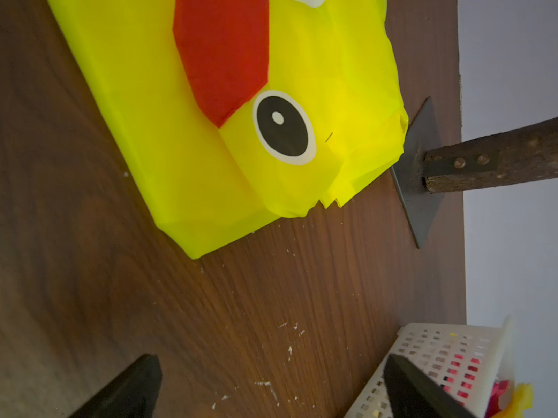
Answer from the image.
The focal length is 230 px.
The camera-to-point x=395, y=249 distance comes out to 305 mm.
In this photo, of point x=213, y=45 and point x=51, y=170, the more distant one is point x=213, y=45.
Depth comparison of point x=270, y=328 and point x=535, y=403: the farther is point x=535, y=403.
